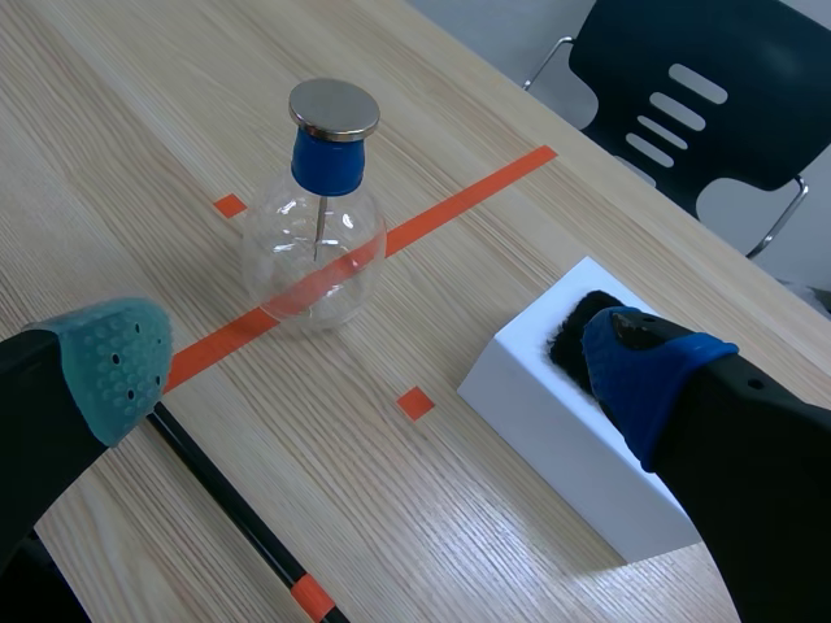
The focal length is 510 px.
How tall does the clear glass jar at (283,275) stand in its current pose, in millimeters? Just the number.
102
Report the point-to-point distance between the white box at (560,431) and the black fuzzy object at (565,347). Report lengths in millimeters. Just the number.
50
